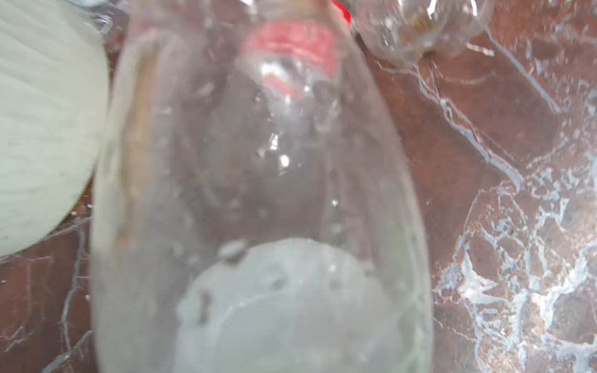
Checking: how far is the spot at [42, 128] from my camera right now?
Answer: ~22.1 centimetres
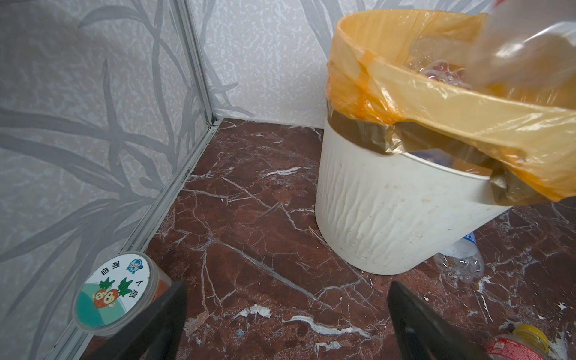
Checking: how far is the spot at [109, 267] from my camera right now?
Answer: ~25.3 centimetres
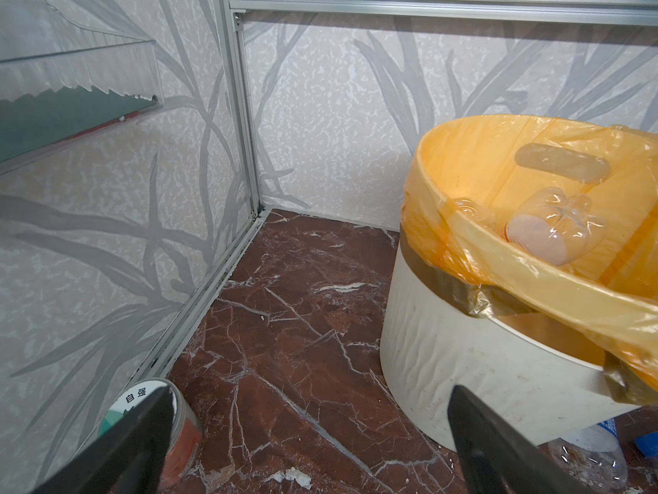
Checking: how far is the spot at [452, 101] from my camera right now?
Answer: ~50.0 centimetres
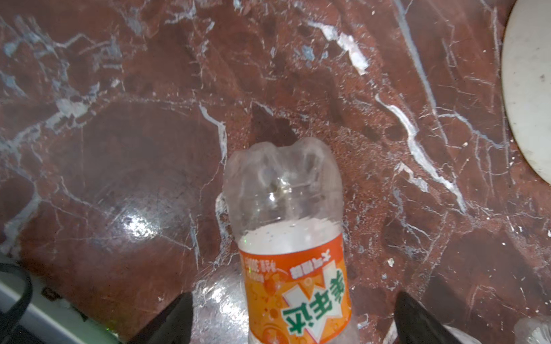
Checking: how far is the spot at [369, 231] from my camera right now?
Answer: ~17.0 centimetres
